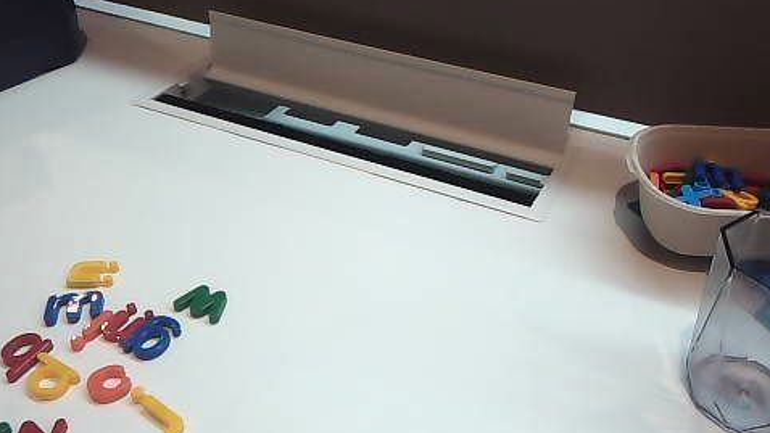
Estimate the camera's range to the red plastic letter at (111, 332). The red plastic letter at (111, 332) sits about 44.7 centimetres away.
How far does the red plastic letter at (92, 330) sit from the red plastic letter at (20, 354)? About 4.1 centimetres.
